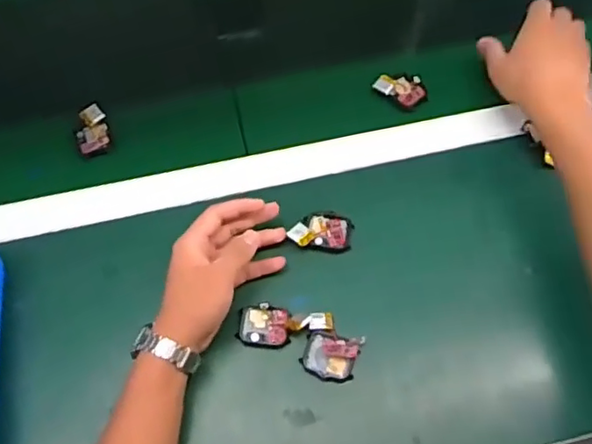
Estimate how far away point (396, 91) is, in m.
0.65
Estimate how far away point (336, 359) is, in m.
0.52
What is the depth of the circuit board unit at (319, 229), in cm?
57.3
